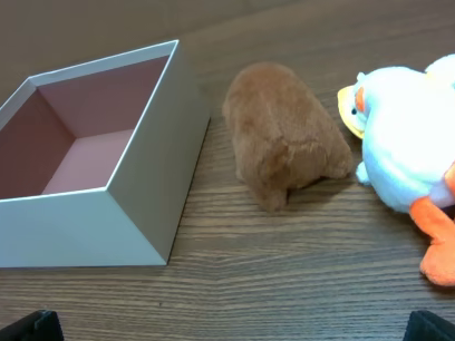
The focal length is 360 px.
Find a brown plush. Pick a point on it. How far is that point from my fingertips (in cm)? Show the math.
Where the fingertips would meet: at (226, 332), depth ≈ 9.5 cm
Brown plush: at (291, 149), depth ≈ 24.5 cm
Ahead = object depth - fingertip depth = 24.5 - 9.5 = 15.0 cm
Right of the fingertips ≈ 4.3 cm
Down from the fingertips ≈ -6.8 cm
Total distance = √(ahead² + right² + down²) = √(15.0² + 4.3² + (-6.8)²) = 17.0 cm
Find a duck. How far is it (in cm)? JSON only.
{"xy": [427, 166], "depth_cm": 20.8}
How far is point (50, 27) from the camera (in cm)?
62.9
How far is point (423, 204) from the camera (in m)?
0.22
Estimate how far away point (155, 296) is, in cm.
27.0
